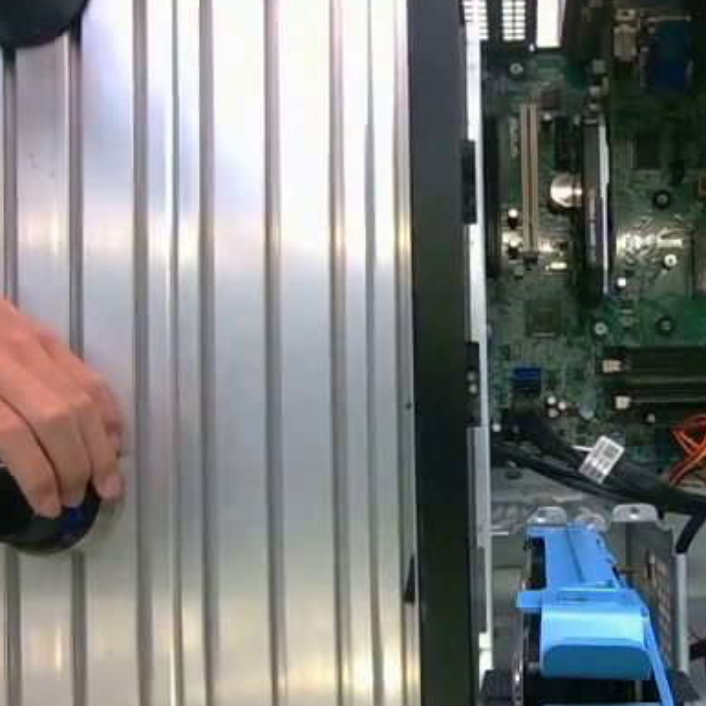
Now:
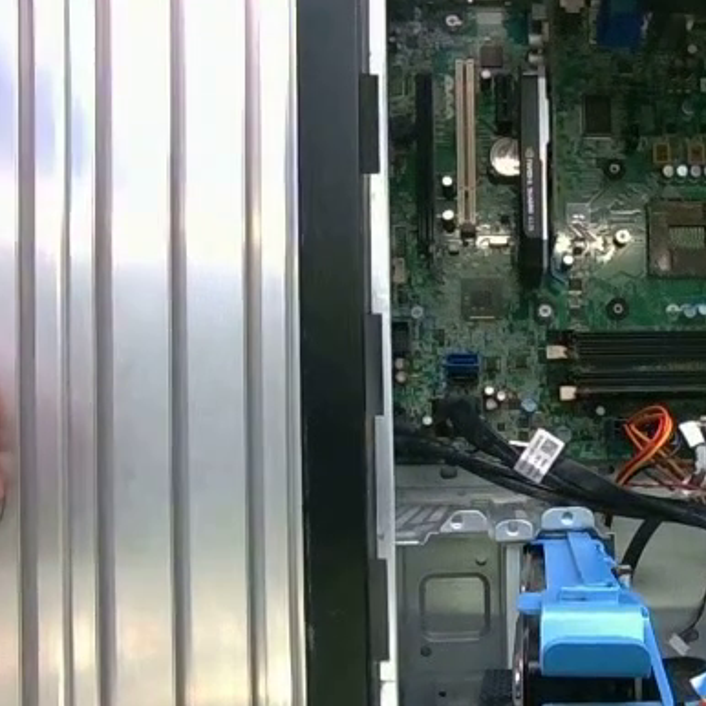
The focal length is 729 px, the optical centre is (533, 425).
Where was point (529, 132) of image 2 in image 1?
[591, 174]
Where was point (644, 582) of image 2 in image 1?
[693, 572]
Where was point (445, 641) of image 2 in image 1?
[507, 624]
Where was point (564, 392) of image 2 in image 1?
[619, 401]
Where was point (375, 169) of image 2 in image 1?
[474, 219]
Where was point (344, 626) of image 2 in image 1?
[451, 602]
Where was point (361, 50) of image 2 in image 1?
[461, 120]
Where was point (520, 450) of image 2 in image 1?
[584, 454]
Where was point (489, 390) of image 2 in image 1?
[551, 400]
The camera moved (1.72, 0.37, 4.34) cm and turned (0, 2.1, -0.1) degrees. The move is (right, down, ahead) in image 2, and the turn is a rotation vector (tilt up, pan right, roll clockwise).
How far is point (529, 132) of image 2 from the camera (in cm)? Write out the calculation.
Match in image 1: (591, 174)
Lens distortion: small
Without the rotation = (591, 174) rotated by (0, -2.1, 0.1) degrees = (565, 175)
Disparity in y = 175 - 132 = 43 px
Pixels from centre = 175 - 425 = -250 px
Depth = (focal length * move down - pixels from centre * move ahead) / disparity = (729 * 0.37 - (-250) * 4.34) / 43 = (269.73 - (-1085)) / 43 = 1354.73 / 43 = 31.5 cm
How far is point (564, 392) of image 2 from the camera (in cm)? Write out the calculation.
Match in image 1: (619, 401)
Lens distortion: small
Without the rotation = (619, 401) rotated by (0, -2.1, 0.1) degrees = (592, 401)
Disparity in x = 592 - 564 = 28 px
Pixels from centre = 592 - 533 = 59 px
Depth = (focal length * move right - pixels from centre * move ahead) / disparity = (729 * 1.72 - 59 * 4.34) / 28 = (1253.88 - 256.06) / 28 = 997.82 / 28 = 35.6 cm
